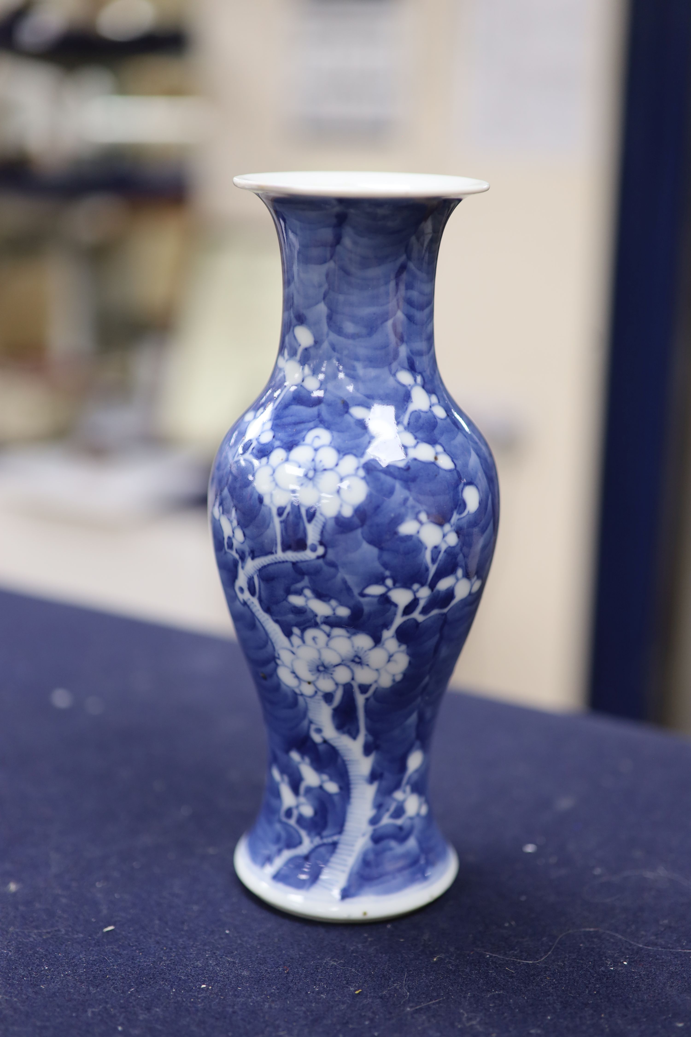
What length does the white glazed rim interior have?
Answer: 8.6 cm
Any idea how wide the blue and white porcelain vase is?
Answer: 9.5 cm
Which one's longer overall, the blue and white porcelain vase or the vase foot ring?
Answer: the blue and white porcelain vase
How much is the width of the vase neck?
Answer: 5.2 cm
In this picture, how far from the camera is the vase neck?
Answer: 57.5 cm
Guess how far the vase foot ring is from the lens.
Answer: 61.2 cm
